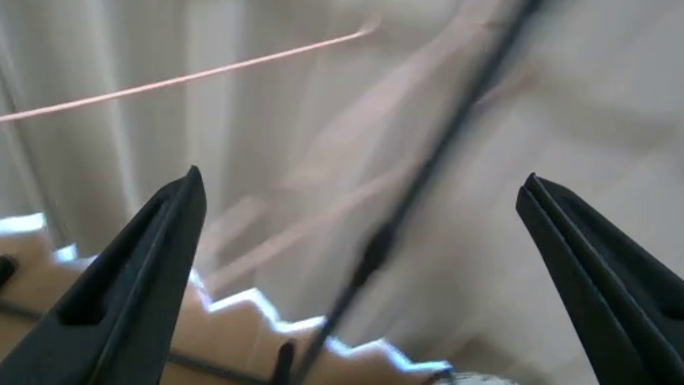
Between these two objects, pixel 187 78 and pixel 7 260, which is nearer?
pixel 187 78

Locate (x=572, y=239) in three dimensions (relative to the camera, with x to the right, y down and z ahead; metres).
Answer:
(0.081, 0.017, 0.154)

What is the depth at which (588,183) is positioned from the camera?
2.326 feet

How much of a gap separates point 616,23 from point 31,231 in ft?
4.098

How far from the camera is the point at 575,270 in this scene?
0.148 metres

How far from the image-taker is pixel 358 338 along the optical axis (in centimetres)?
112.7

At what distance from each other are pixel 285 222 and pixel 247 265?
0.212m

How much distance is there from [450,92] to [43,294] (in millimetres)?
1004

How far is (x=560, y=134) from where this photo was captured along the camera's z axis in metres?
0.668

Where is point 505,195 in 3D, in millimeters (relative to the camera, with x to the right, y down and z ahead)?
(284, 7, 760)

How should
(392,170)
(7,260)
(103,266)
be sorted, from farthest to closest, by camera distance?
1. (7,260)
2. (392,170)
3. (103,266)

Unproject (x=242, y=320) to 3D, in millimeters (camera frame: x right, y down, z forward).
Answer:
(-249, 324, 1093)

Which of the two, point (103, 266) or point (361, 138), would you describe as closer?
point (103, 266)

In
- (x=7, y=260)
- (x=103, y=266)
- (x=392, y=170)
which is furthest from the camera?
(x=7, y=260)

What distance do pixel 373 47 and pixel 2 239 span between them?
1025 millimetres

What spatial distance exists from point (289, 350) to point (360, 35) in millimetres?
806

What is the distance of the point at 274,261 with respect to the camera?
101.2cm

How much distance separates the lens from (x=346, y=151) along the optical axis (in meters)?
0.722

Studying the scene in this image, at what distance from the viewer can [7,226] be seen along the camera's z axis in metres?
1.026

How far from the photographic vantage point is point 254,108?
2.239 ft

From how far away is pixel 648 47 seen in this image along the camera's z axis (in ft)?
1.817

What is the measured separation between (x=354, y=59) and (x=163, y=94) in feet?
0.990
